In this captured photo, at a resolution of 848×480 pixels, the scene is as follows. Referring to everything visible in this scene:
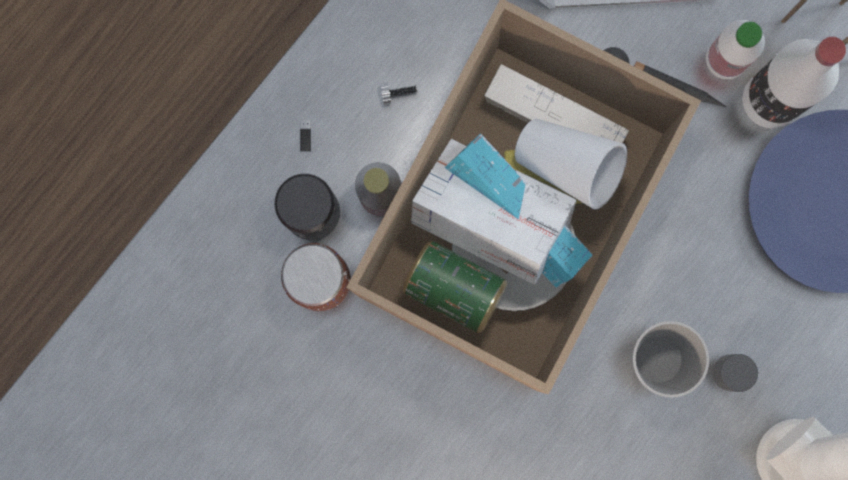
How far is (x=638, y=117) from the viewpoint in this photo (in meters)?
1.89

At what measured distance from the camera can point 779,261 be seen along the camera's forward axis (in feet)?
6.16

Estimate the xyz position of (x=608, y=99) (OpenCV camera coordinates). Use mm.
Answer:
(236, -179, 1883)

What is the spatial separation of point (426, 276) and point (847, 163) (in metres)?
0.58

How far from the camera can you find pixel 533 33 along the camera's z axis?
5.751 feet

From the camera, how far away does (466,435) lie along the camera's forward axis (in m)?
1.89

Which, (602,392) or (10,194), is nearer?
(602,392)

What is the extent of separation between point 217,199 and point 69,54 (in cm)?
80.6

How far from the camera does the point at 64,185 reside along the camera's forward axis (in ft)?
8.43

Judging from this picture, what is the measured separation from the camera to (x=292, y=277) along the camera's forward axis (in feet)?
5.90

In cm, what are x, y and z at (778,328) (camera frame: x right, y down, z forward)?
(45.5, 11.4, 189.3)

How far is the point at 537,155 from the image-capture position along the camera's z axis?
1739 millimetres

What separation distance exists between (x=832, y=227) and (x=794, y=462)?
1.077 ft

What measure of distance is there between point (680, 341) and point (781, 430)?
16.7 cm

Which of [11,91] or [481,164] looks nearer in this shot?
[481,164]

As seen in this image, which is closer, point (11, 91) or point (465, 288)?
point (465, 288)

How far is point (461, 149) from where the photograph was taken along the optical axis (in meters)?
1.77
